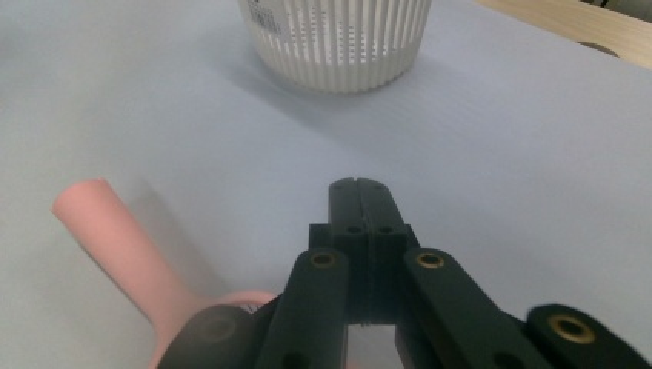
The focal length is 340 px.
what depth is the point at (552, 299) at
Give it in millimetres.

About 166 mm from the camera.

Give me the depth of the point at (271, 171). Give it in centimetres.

Roughly 22 cm.

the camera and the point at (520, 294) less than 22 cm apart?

yes

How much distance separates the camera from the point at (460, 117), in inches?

Maybe 9 in.

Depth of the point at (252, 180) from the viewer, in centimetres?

The depth is 22 cm.

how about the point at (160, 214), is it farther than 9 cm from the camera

yes

